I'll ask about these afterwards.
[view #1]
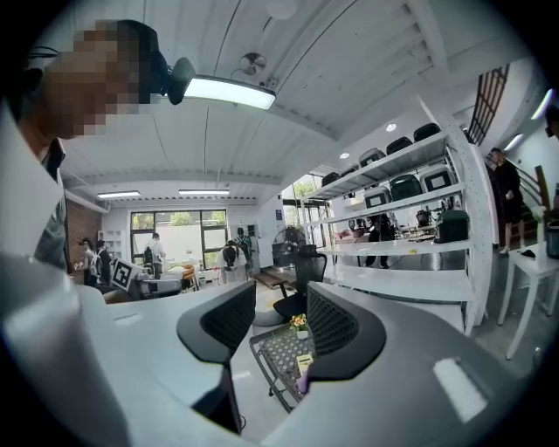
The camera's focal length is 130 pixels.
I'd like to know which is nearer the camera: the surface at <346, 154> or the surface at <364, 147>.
That's the surface at <364, 147>.

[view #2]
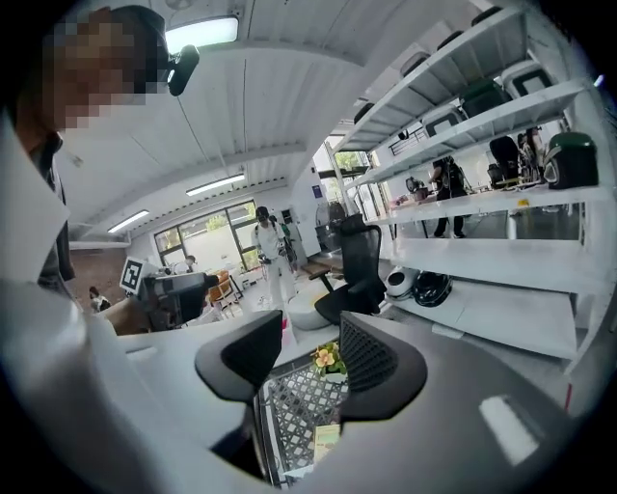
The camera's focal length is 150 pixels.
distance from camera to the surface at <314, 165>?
Close to 4.84 metres.

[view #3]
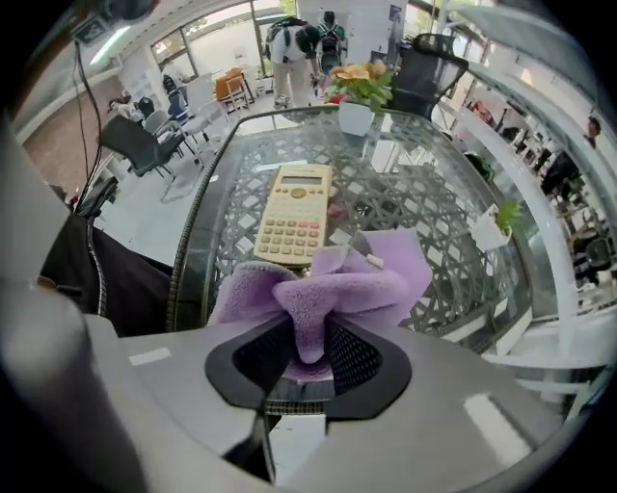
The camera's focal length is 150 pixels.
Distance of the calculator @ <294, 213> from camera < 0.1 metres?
nope

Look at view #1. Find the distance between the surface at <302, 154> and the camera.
2.53 metres or so.

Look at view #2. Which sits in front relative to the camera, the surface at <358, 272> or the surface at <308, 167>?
The surface at <358, 272>, by the look of it.

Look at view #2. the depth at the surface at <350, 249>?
I'd estimate 1.38 metres.

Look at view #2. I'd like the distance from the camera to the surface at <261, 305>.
It's about 2.64 metres away.

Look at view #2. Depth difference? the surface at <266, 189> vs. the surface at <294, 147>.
Around 1.55 metres, I think.

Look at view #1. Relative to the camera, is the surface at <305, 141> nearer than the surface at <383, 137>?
yep

